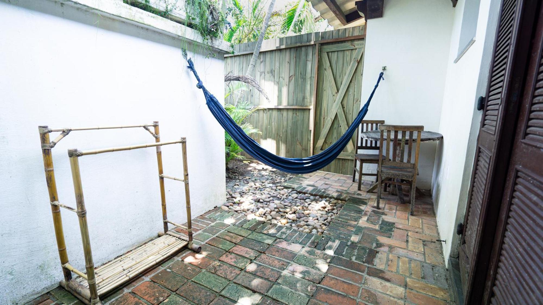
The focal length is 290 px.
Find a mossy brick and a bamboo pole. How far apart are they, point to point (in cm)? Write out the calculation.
Mossy brick: at (240, 294), depth ≈ 162.6 cm
Bamboo pole: at (54, 198), depth ≈ 155.0 cm
Gap across the image ≈ 111.7 cm
Depth gap = 162.6 - 155.0 = 7.6 cm
Total distance = sqrt(gap across the image^2 + depth gap^2) = sqrt(111.7^2 + 7.6^2) = 112.0 cm
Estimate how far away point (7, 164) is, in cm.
146.0
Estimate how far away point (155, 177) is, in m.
2.105
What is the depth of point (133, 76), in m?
1.911
